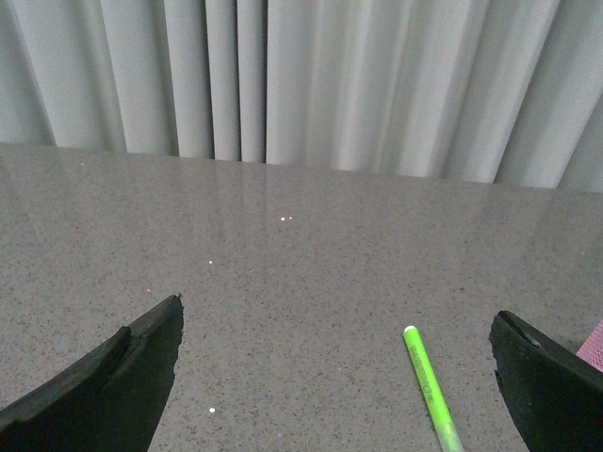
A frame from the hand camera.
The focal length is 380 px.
Question: Give me the depth of pixel column 552, row 250. (Unit: centimetres) Number only.
Answer: 51.5

Question: Between pixel column 215, row 225 and pixel column 122, row 56, how much farther out is the latter? (Unit: centimetres) Number only.
Answer: 9.7

Question: What's the 3D distance pixel column 215, row 225 to pixel column 122, row 56? (Unit: centimetres) Number only.
Answer: 35.2

Question: Estimate the distance between the camera and pixel column 184, row 95. (Unit: centimetres) Number only.
Answer: 65.7

Question: What is the direct line distance between pixel column 496, row 129 and pixel column 552, row 250? (Unit: centimetres) Number only.
Answer: 25.1

